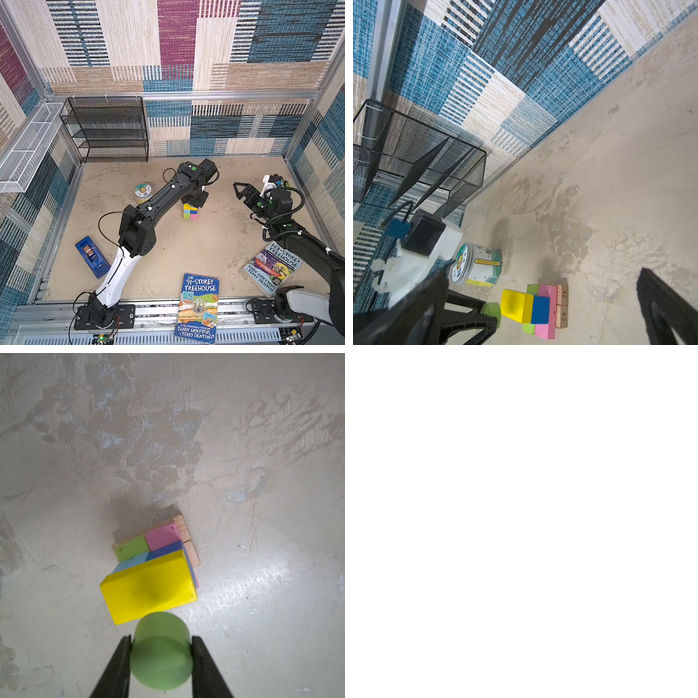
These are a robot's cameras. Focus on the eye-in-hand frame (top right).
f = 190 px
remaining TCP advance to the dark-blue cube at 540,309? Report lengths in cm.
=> 9.6
